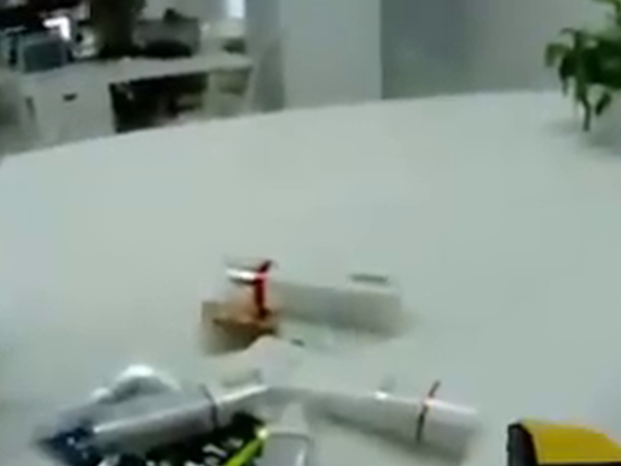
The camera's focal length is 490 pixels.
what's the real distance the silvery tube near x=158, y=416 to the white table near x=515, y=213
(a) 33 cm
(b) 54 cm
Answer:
(b) 54 cm
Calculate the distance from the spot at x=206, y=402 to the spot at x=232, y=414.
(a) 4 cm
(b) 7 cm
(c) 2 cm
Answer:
(c) 2 cm
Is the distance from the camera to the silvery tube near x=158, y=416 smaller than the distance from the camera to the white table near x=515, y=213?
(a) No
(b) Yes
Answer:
(b) Yes
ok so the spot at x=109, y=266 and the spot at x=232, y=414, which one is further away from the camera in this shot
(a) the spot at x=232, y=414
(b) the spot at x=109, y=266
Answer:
(b) the spot at x=109, y=266
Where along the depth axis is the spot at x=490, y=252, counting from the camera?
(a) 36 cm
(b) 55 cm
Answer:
(b) 55 cm
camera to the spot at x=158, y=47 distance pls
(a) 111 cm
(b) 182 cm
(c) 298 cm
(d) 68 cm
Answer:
(c) 298 cm
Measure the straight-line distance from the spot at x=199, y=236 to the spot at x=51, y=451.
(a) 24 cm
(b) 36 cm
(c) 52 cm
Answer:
(b) 36 cm
